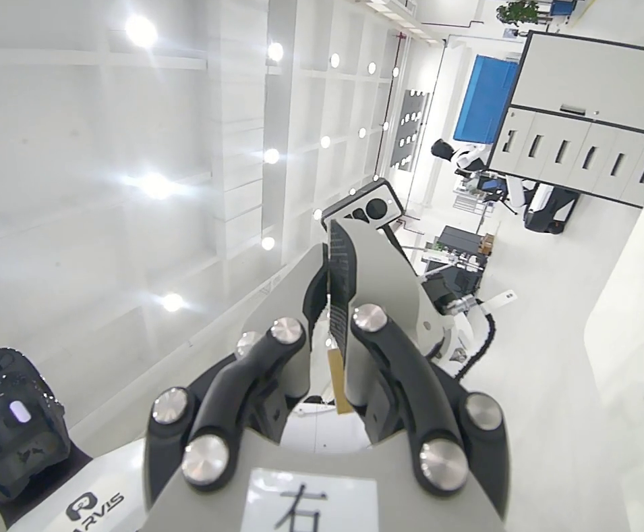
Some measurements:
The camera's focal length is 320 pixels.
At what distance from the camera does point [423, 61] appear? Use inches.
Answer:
258.1 inches
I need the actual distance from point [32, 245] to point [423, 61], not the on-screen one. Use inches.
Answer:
296.0 inches
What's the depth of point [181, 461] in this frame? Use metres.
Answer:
0.065 metres
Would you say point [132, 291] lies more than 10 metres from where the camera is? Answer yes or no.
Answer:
no
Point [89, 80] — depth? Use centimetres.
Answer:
306.0 centimetres
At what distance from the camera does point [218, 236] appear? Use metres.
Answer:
5.009 metres
